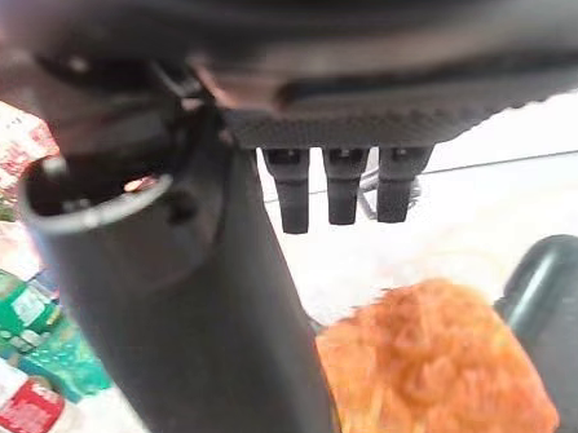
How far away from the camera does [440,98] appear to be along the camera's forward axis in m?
0.053

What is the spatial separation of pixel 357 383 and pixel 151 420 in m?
0.103

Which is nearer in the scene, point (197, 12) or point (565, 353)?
point (197, 12)

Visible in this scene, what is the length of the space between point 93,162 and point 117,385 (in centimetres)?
3.7

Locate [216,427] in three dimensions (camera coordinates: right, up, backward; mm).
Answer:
(-13, -39, -68)

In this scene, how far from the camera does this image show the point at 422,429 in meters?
0.138

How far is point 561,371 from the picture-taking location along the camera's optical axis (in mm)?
181

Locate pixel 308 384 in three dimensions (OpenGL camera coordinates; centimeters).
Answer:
(0.4, -3.5, -7.7)

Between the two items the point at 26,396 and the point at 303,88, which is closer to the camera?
the point at 303,88

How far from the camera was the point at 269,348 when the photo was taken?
0.067 m

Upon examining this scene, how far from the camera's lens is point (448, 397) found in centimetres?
13.9

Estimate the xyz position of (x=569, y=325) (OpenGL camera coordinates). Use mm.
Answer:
(155, -60, -200)

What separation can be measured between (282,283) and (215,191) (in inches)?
0.90

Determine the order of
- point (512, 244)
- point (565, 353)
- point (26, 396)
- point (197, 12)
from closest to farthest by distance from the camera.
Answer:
1. point (197, 12)
2. point (565, 353)
3. point (512, 244)
4. point (26, 396)

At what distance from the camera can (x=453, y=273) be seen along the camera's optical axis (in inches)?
11.36

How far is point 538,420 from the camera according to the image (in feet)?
0.456

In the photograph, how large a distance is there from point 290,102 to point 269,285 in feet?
0.099

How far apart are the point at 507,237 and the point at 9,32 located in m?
0.310

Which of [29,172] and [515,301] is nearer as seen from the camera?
[29,172]

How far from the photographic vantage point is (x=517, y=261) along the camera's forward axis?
25.9 centimetres

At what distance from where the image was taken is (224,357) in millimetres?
62

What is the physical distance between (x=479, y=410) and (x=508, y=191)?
23.9 cm

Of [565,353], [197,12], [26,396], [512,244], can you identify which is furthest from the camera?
[26,396]
